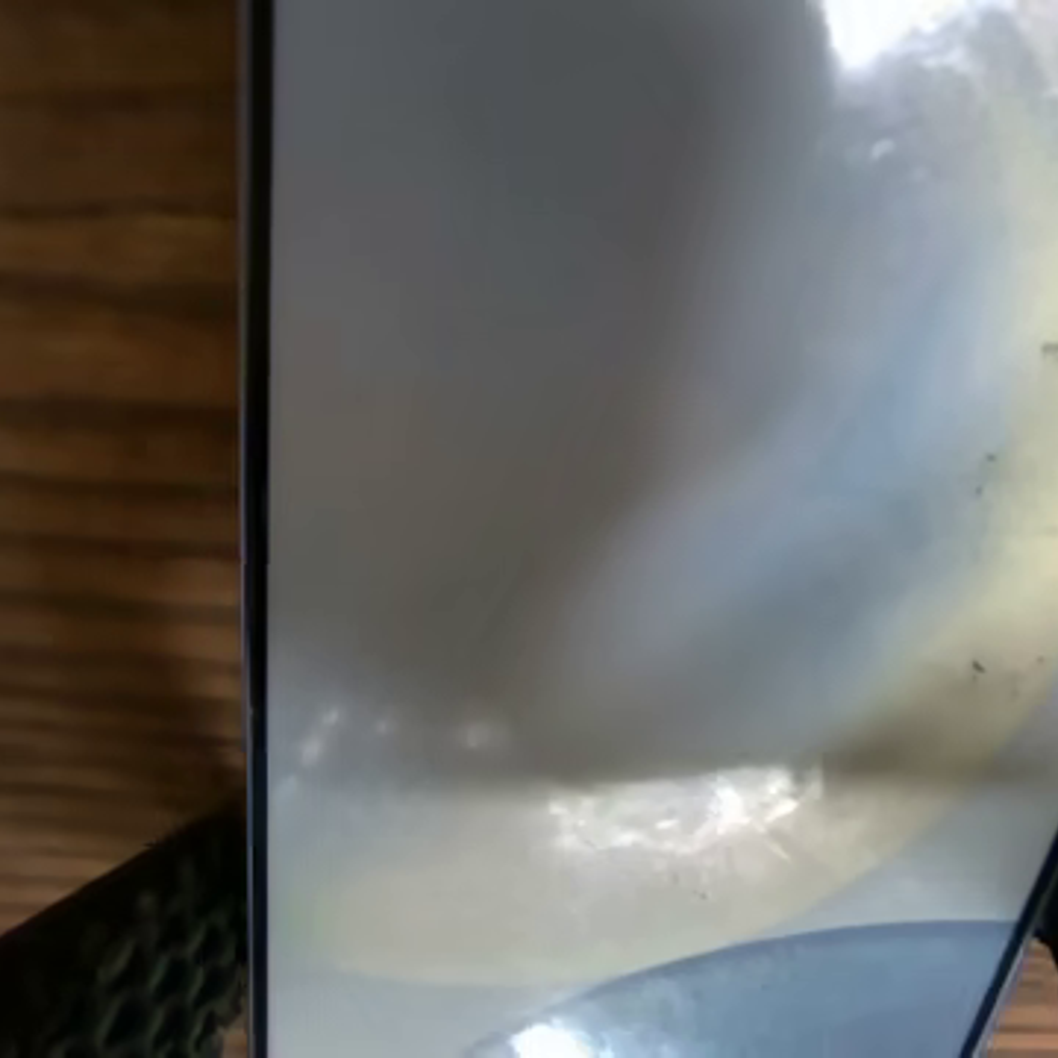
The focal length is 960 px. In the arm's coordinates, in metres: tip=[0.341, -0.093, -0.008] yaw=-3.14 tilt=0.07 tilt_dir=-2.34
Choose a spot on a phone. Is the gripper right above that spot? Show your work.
Phone: pixel (783, 298)
Spot straight below the gripper: (616, 869)
Error right in the image ≈ 0.011 m
Error up in the image ≈ 0.057 m
Image right, in the arm's axes = (cos(yaw), sin(yaw)) = (cos(-3.14), sin(-3.14)) = (-1.000, -0.002)
Image up, in the arm's axes = (-sin(yaw), cos(yaw)) = (0.002, -1.000)
Move = error right × image right + error up × image up = 0.011 × (-1.000, -0.002) + 0.057 × (0.002, -1.000) = (-0.011, -0.057) m
Goal = tip + move = (0.341, -0.093) + (-0.011, -0.057) = (0.330, -0.150) m
Length of the move = √((-0.011)² + (-0.057)²) = 0.058 m
Lined up (within 0.02 m)? 0.058 ≥ 0.02, so no
